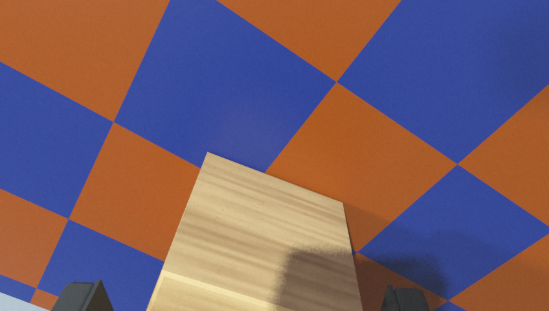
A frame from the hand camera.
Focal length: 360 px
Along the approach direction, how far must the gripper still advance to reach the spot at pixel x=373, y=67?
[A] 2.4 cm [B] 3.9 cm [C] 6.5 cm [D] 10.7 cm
[B]
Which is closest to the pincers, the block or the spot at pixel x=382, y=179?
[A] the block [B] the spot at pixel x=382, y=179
[A]
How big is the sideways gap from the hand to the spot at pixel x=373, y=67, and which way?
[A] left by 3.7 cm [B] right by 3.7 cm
[B]
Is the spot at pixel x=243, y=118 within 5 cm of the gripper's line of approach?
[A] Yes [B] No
[A]
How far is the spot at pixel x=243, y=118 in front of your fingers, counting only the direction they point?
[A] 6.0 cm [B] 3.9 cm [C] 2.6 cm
[B]
